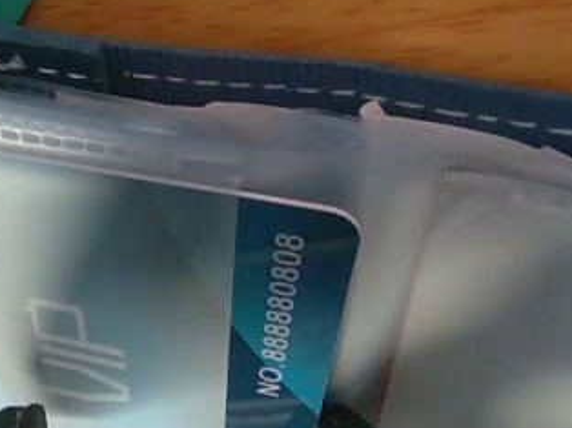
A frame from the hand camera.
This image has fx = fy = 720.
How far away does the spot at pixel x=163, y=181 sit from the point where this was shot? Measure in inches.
2.6 inches
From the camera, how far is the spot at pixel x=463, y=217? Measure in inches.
2.7 inches
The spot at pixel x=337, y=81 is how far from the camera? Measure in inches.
2.5 inches
